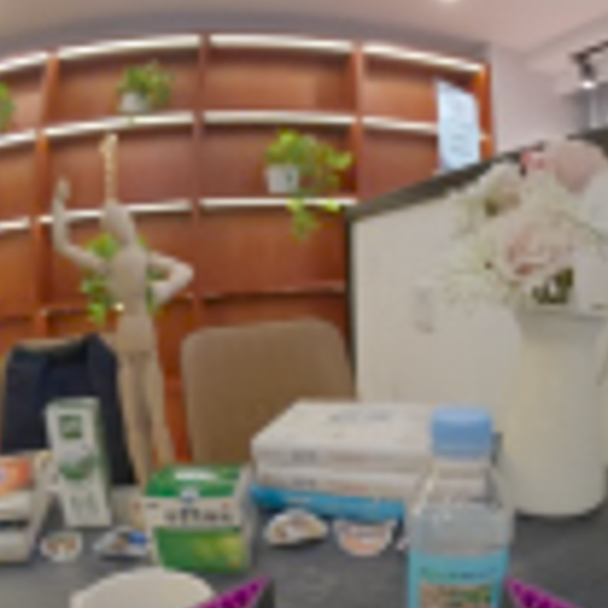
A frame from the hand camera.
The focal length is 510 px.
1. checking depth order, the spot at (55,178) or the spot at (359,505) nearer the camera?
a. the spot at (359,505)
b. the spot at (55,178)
a. the spot at (359,505)
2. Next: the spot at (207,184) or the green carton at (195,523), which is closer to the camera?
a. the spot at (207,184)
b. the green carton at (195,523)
b. the green carton at (195,523)
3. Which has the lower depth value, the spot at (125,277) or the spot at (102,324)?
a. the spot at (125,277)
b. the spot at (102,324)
a. the spot at (125,277)
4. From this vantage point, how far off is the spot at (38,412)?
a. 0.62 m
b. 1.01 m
b. 1.01 m
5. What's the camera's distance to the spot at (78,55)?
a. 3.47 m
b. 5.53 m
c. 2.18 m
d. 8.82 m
c. 2.18 m
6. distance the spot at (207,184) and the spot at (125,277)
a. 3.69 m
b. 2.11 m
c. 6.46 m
b. 2.11 m
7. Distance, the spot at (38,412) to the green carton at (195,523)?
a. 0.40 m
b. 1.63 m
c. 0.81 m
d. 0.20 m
c. 0.81 m
